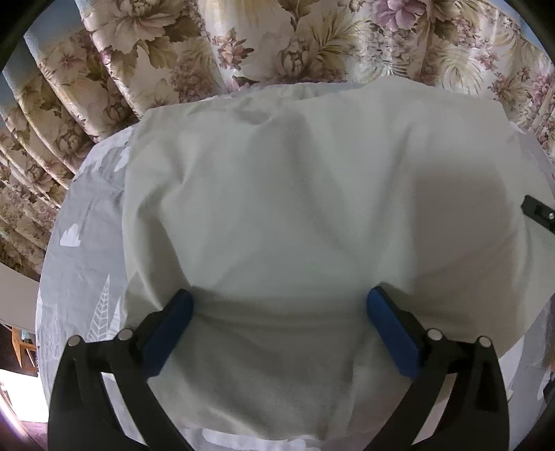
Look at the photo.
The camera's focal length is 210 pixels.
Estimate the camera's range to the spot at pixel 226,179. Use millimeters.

Roughly 123 mm from the viewpoint.

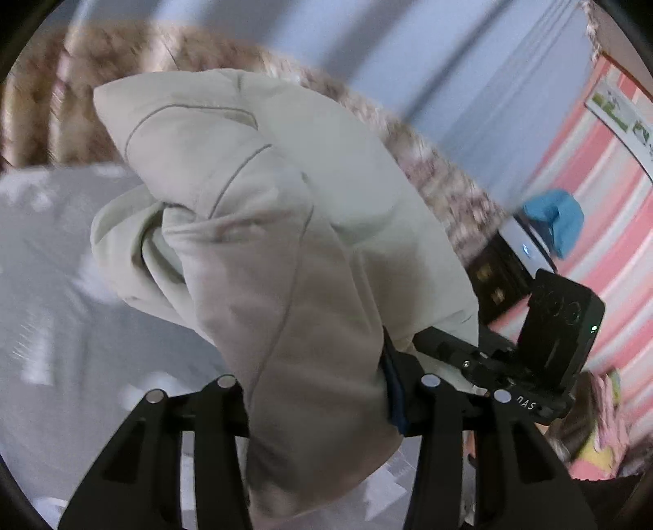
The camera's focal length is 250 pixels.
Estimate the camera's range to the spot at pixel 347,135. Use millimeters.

Roughly 130 mm from the viewpoint.

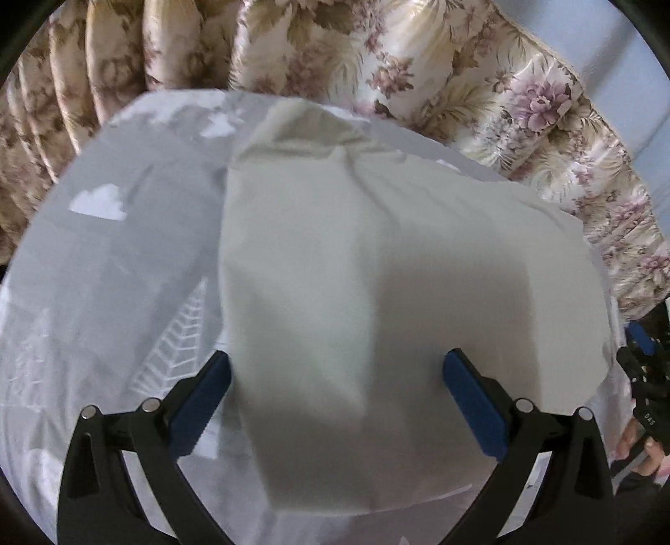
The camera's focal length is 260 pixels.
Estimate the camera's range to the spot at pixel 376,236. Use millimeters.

Roughly 128 mm from the viewpoint.

